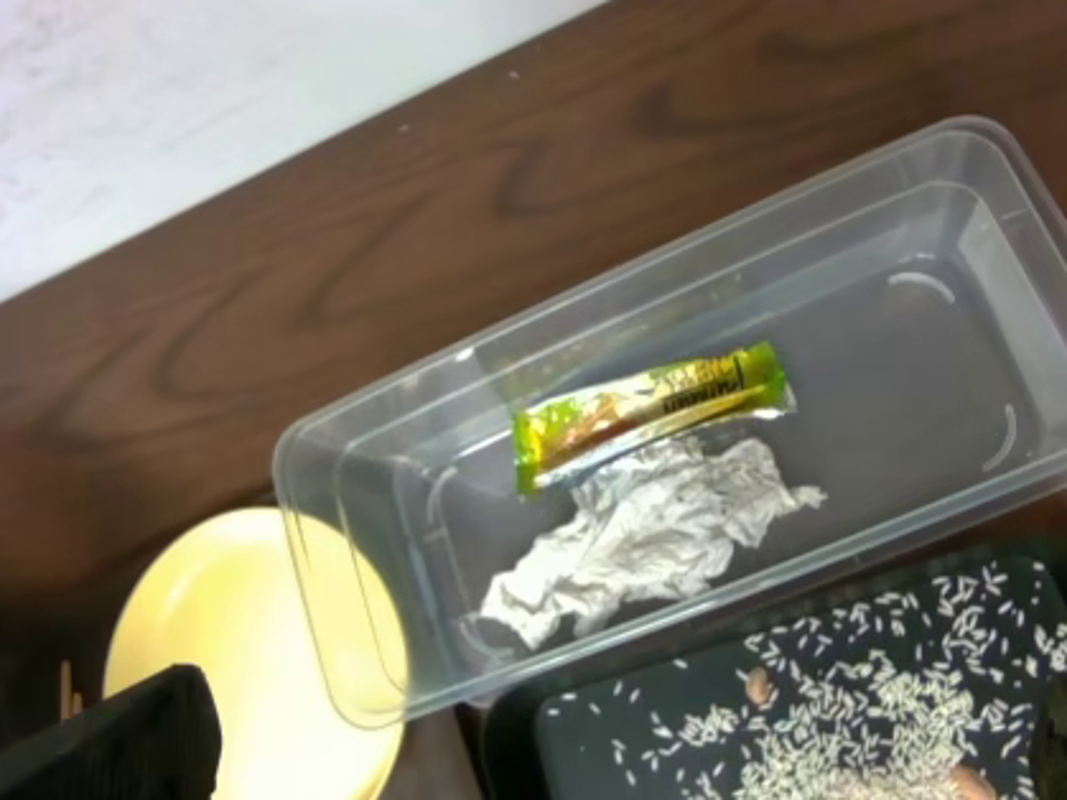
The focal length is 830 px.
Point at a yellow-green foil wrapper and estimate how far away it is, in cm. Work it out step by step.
Pixel: (597, 421)
Endpoints: (515, 453), (782, 369)
Size in pixels = sqrt((782 - 515)^2 + (453 - 369)^2) = 280 px
Real size ≈ 13.3 cm
Depth = focal length * real size / size in pixels = 830 * 13.3 / 280 = 39.4 cm
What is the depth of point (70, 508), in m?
0.508
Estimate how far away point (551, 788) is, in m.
0.397
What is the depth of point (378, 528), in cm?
39.6
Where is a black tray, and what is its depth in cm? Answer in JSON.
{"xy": [528, 732], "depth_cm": 40.4}
